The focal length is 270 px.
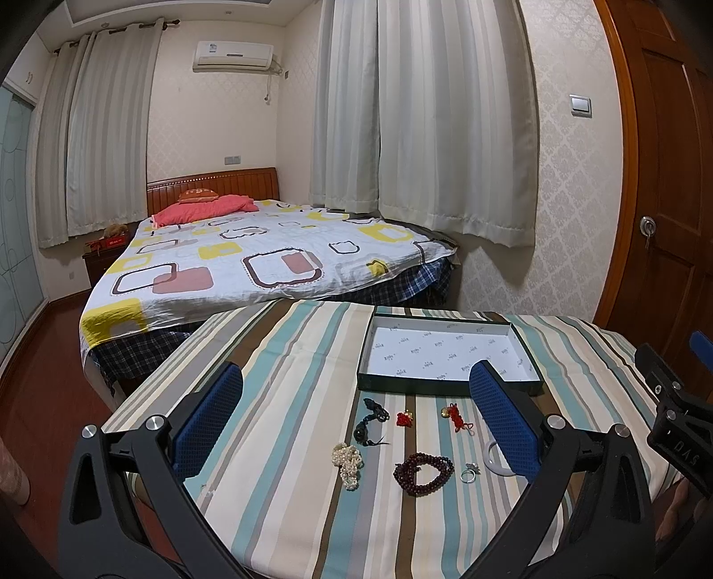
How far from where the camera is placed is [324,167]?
179.3 cm

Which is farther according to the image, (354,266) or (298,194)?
(298,194)

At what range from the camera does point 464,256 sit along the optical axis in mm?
1216

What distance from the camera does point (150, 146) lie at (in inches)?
69.26

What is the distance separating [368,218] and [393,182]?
311 millimetres

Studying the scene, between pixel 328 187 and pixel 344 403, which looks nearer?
pixel 344 403

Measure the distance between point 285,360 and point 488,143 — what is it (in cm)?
103.3

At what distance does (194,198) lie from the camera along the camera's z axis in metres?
1.933

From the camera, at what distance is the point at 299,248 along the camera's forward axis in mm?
1024

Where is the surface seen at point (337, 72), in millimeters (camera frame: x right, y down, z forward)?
(-127, -1414, 1404)

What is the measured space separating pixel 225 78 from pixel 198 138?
71.7 centimetres

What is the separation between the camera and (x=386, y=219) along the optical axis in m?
1.514

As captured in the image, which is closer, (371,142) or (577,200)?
(577,200)

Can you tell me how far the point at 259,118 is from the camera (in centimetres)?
237.8

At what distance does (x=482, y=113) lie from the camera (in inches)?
33.92

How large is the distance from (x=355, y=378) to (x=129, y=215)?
100.20 inches

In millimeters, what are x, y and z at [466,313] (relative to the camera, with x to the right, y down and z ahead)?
(299, 73, 707)

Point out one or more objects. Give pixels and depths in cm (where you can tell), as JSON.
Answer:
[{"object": "shallow dark tray", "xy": [446, 385], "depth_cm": 39.9}, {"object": "dark red bead bracelet", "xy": [424, 472]}, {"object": "dark pendant", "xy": [362, 434], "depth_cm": 33.2}, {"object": "pearl bracelet", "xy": [348, 459]}, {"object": "ring", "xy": [469, 473]}, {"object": "bed", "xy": [250, 267], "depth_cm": 85.0}]
